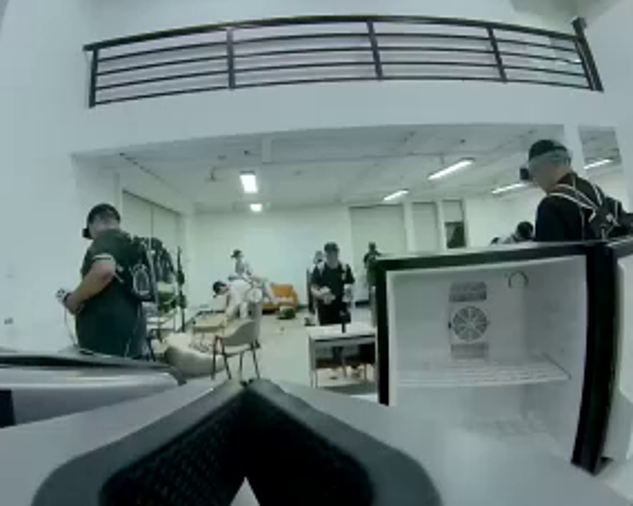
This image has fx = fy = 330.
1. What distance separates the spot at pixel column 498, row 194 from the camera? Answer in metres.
About 5.42 m from the camera.
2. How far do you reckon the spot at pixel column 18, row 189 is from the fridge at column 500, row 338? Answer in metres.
Around 3.10 m.
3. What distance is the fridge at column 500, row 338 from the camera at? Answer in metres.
Maybe 0.80 m.
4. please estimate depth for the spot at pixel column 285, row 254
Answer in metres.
It's roughly 5.20 m from the lens.
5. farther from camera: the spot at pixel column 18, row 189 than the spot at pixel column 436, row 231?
no
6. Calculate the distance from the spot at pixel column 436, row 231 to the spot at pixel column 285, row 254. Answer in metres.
Around 2.43 m.
